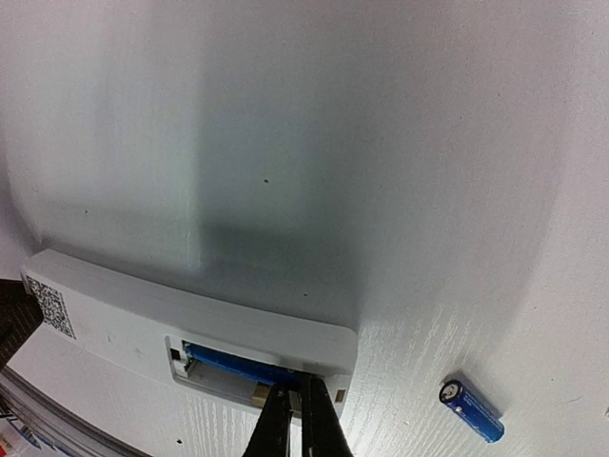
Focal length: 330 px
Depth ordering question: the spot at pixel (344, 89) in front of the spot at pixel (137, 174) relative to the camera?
Yes
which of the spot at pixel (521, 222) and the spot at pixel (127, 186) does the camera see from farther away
The spot at pixel (127, 186)
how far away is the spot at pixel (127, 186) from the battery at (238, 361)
7.1 cm
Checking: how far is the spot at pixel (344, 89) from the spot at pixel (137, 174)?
7.3 cm
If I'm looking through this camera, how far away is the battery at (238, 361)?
9.9 cm
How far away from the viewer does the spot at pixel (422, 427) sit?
11.8 cm
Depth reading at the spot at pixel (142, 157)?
10.0 cm
